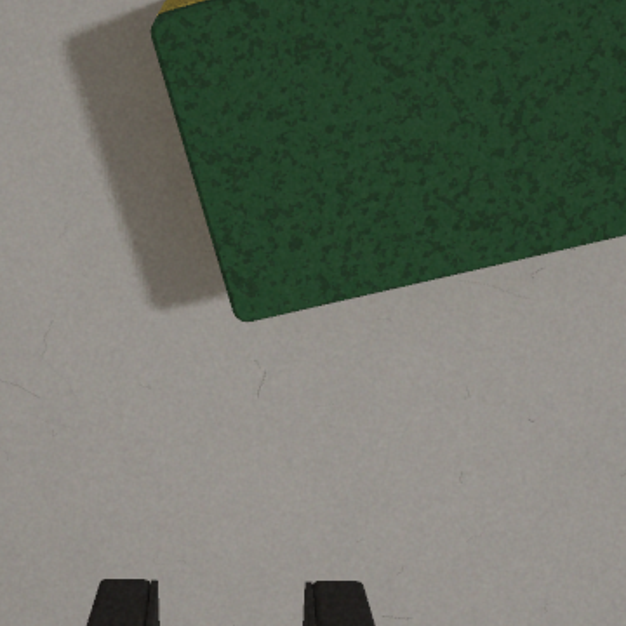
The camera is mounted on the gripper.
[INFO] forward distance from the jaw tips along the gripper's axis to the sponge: 4 inches
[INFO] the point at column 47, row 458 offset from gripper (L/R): left: 2 inches
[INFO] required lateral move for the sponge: right
